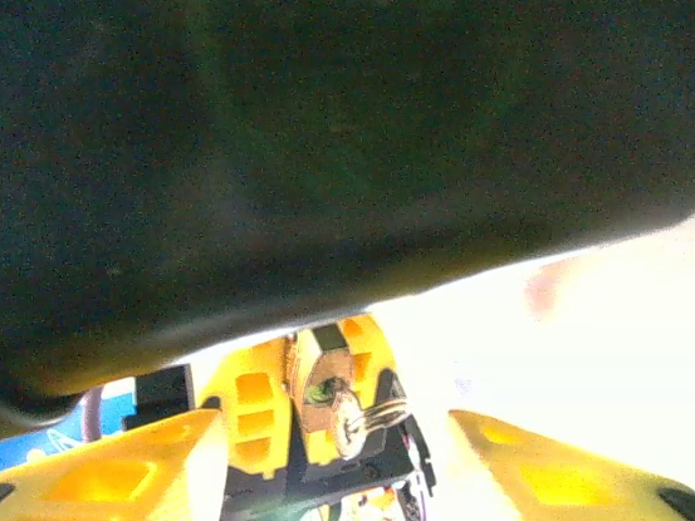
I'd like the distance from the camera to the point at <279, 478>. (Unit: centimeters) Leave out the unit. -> 15.5
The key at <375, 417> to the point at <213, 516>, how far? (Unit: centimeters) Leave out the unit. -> 7.6
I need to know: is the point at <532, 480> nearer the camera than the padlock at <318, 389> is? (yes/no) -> Yes
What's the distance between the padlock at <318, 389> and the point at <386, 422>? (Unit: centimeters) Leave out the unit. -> 3.6
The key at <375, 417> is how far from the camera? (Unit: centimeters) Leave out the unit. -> 15.4
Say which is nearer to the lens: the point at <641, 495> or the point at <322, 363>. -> point at <641, 495>
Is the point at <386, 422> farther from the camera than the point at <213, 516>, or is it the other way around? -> point at <386, 422>
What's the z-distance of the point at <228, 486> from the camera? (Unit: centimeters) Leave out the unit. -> 14.7
